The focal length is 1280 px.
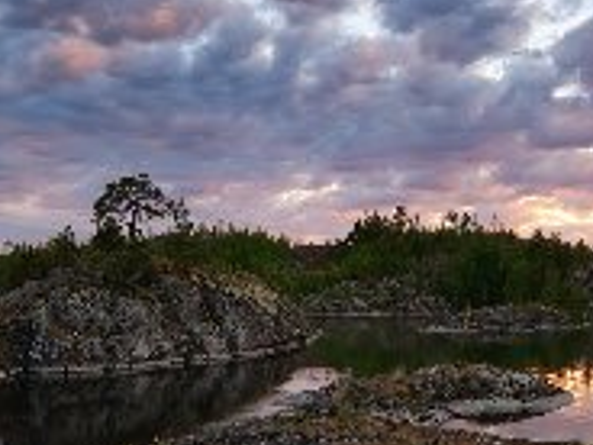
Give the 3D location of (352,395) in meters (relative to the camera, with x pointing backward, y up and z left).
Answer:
(-73.04, -9.79, -3.17)

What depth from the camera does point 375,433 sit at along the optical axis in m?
46.4

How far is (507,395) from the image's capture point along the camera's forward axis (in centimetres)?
7810

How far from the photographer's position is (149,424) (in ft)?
230

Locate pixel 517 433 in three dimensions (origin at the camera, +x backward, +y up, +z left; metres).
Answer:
(-64.22, -10.47, -10.92)

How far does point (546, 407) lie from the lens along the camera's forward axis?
249 ft

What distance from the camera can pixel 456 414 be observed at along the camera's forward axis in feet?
234

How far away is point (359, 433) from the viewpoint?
151 feet

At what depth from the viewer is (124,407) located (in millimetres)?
77612

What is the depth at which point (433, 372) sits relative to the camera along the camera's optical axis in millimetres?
79830

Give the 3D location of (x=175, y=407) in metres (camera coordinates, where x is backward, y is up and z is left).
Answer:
(-77.43, -11.22, 7.34)

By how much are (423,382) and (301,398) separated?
7602 mm

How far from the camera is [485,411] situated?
240 ft
